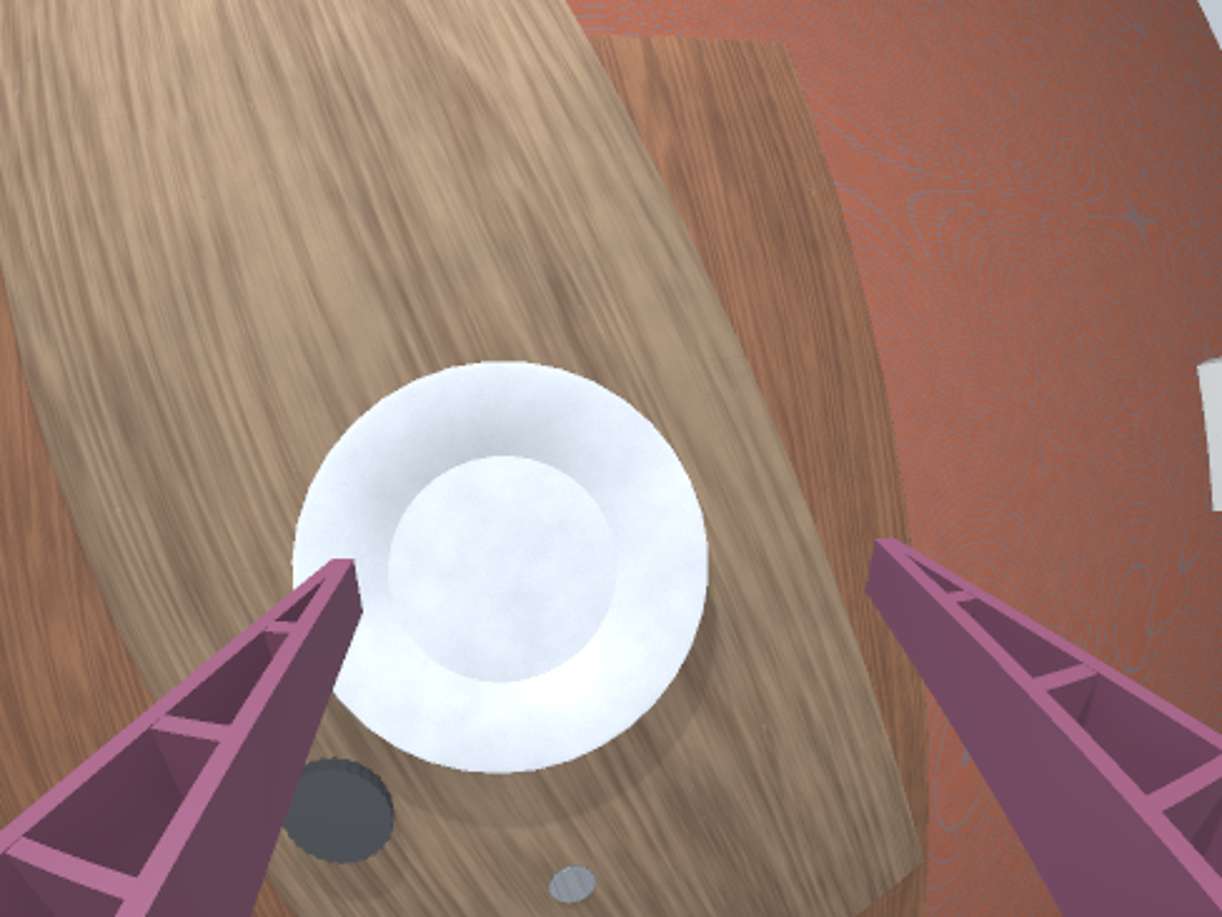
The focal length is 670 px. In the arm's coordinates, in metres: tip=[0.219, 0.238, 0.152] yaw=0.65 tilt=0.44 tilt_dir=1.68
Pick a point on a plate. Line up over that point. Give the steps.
Plate: pixel (507, 564)
Spot straight below the gripper: (498, 521)
Error right in the picture ≈ 0.003 m
Error up in the picture ≈ -0.017 m
Picture right, in the arm's axes = (cos(yaw), sin(yaw)) = (cos(0.65), sin(0.65)) = (0.796, 0.605)
Picture up, in the arm's axes = (-sin(yaw), cos(yaw)) = (-0.605, 0.796)
Move = error right × picture right + error up × picture up = 0.003 × (0.796, 0.605) + (-0.017) × (-0.605, 0.796) = (0.013, -0.012) m
New position = tip + move = (0.219, 0.238) + (0.013, -0.012) = (0.232, 0.226) m
Length of the move = √(0.013² + (-0.012)²) = 0.018 m
Lined up already (within 0.02 m)? 0.018 < 0.02, so yes
